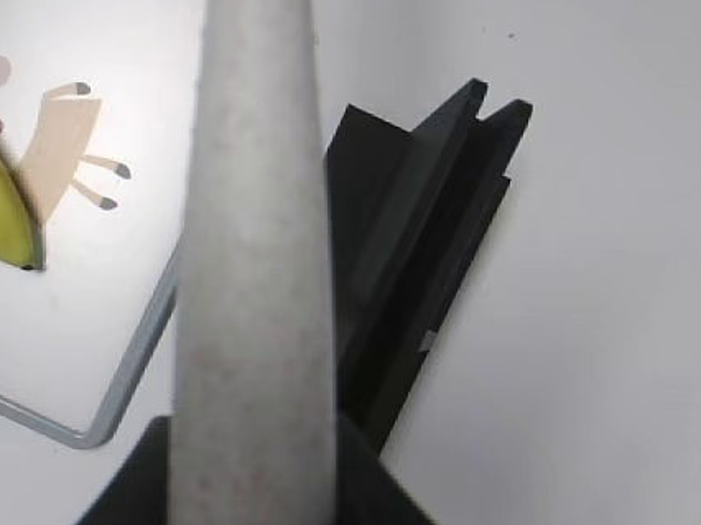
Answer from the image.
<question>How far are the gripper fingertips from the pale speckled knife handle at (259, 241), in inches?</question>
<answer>2.1 inches.</answer>
